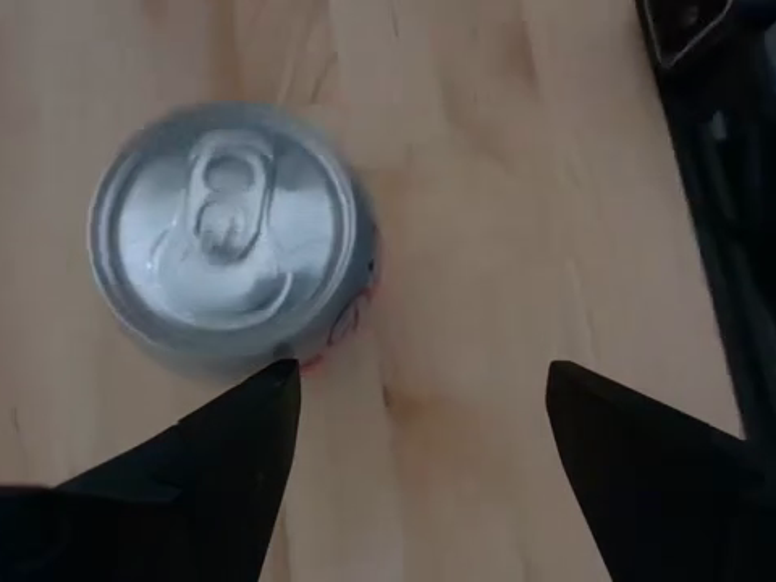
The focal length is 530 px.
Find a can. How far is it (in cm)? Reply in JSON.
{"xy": [235, 228], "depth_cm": 10.8}
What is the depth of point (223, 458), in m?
0.067
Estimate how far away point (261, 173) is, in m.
0.111
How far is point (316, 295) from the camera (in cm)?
10.7
